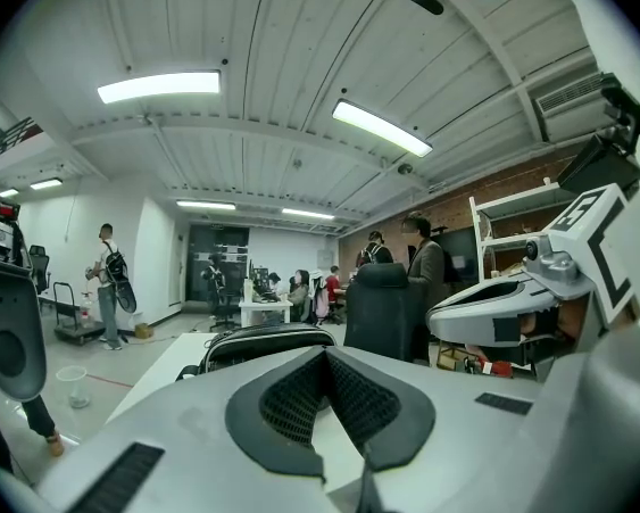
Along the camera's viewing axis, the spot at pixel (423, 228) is 1.226 m out.
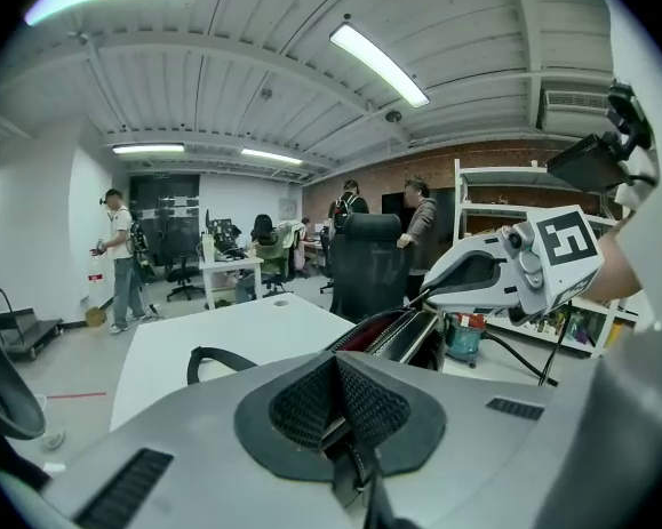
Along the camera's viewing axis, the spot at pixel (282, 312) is 0.554 m out.
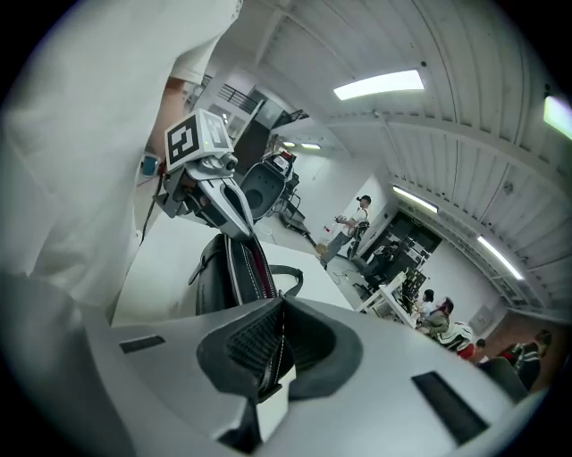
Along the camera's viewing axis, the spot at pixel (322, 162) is 4.150 m out.
